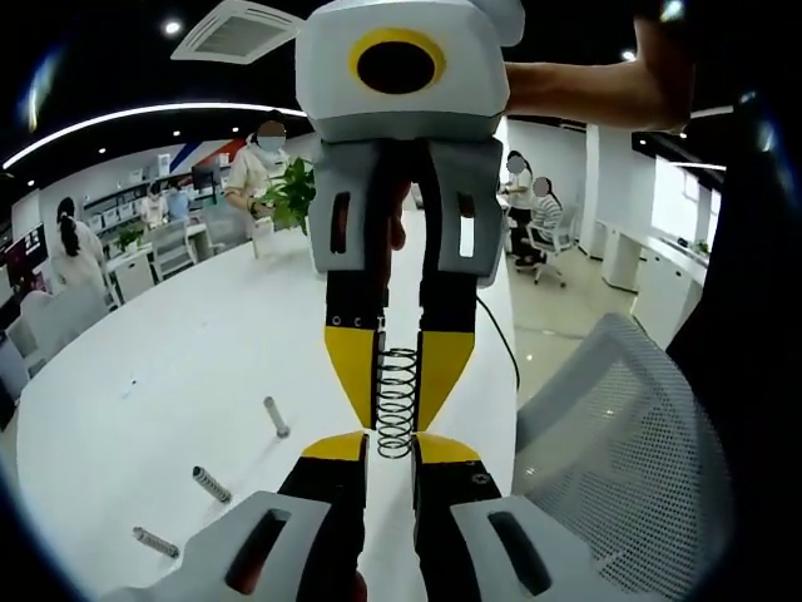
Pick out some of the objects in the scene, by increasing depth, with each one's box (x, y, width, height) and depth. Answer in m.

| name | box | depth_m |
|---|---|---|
| metal bolt | [263, 396, 26, 43] | 0.256 |
| green potted plant | [261, 158, 55, 77] | 0.642 |
| white office chair | [202, 204, 46, 51] | 2.135 |
| white office chair | [524, 206, 54, 81] | 2.431 |

